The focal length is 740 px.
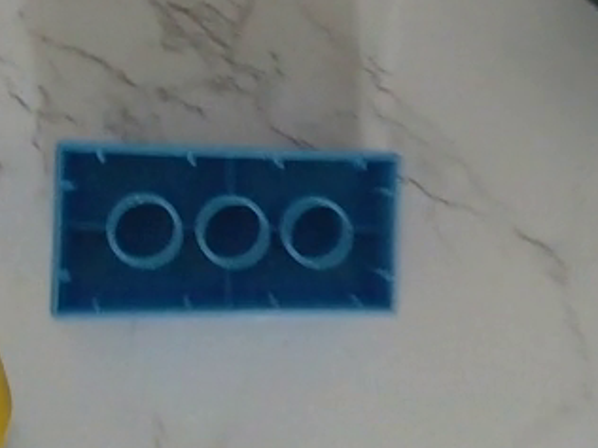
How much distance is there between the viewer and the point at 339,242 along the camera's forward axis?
144mm

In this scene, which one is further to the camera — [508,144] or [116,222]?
[508,144]

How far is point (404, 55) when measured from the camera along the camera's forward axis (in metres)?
0.166

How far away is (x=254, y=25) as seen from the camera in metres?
0.160

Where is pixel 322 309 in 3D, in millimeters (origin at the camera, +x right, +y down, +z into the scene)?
(5, 16, 142)

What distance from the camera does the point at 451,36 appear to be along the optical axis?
0.168 m

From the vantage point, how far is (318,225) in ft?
0.480

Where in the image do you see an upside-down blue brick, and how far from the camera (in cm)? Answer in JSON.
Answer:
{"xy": [226, 231], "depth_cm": 14.3}

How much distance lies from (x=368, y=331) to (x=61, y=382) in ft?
0.216

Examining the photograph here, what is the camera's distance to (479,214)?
0.565ft

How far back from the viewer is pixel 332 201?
0.466 feet

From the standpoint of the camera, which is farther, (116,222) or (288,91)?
(288,91)

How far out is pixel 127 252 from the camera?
0.448ft

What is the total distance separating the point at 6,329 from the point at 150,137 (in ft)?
0.160

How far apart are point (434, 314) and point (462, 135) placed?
0.138 ft

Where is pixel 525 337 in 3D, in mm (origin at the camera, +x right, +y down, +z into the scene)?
(54, 27, 176)

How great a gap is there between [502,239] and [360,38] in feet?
0.189
